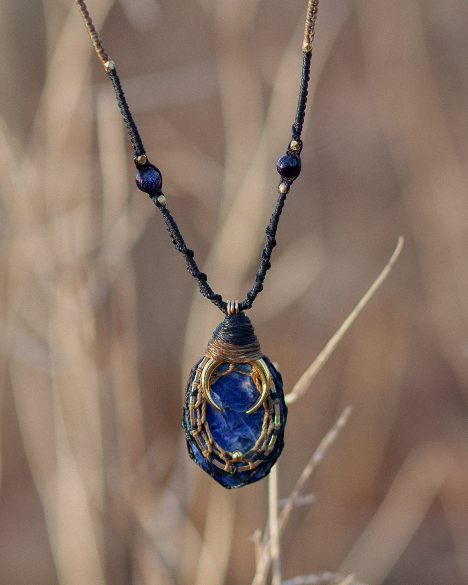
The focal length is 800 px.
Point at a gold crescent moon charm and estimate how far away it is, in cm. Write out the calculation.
Pixel: (255, 366)
Edges: (200, 379), (271, 383)
Apparent size = √((271 − 200)² + (383 − 379)²) = 71 px
True size ≈ 2.1 cm
Distance = focal length × true size ÷ apparent size = 800 × 2.1 ÷ 71 = 23.7 cm
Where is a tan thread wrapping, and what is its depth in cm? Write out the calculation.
Pixel: (233, 352)
Edges: (206, 350), (262, 354)
Apparent size = √((262 − 206)² + (354 − 350)²) = 56 px
True size ≈ 1.7 cm
Distance = focal length × true size ÷ apparent size = 800 × 1.7 ÷ 56 = 24.3 cm
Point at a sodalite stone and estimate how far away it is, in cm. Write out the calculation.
Pixel: (236, 425)
Edges: (231, 487), (242, 364)
Apparent size = √((242 − 231)² + (487 − 364)²) = 123 px
True size ≈ 3.7 cm
Distance = focal length × true size ÷ apparent size = 800 × 3.7 ÷ 123 = 24.1 cm
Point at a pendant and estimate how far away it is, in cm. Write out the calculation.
Pixel: (235, 406)
Edges: (233, 304), (235, 486)
Apparent size = √((235 − 233)² + (486 − 304)²) = 182 px
True size ≈ 5.3 cm
Distance = focal length × true size ÷ apparent size = 800 × 5.3 ÷ 182 = 23.3 cm
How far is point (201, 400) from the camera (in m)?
0.237
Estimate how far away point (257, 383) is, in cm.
23.9
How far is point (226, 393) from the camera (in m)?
0.238
